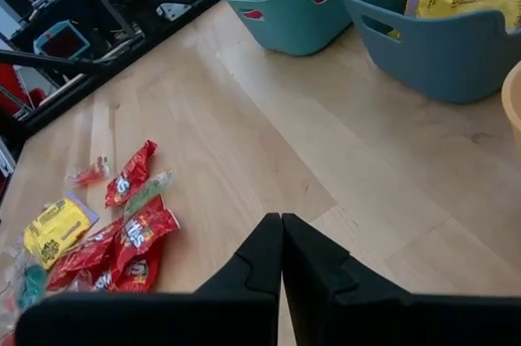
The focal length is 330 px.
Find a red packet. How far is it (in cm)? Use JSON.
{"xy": [124, 185], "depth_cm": 36.2}
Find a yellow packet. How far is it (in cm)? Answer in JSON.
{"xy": [57, 228], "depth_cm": 36.2}
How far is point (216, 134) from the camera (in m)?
0.360
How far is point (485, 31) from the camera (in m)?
0.179
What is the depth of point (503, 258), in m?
0.163
